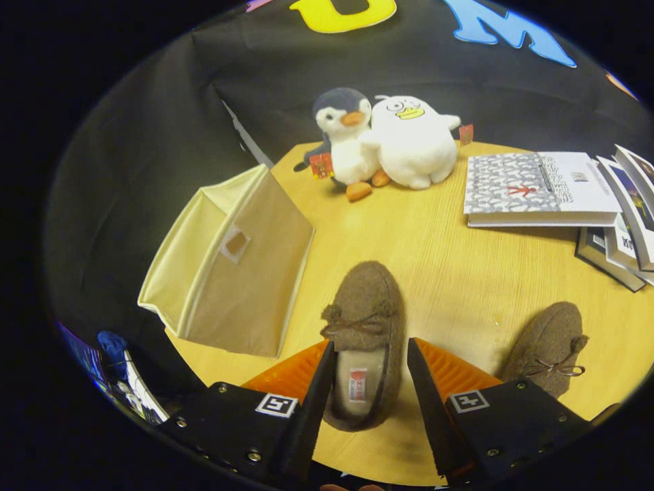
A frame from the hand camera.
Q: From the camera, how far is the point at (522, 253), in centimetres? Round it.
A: 22 centimetres
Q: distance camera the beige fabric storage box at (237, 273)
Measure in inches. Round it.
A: 10 inches
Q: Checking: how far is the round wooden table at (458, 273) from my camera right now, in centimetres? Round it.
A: 25 centimetres
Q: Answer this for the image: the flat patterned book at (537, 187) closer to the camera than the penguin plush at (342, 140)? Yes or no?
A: yes
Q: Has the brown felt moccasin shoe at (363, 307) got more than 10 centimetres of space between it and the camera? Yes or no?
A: yes
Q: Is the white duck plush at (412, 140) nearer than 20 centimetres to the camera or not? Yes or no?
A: no
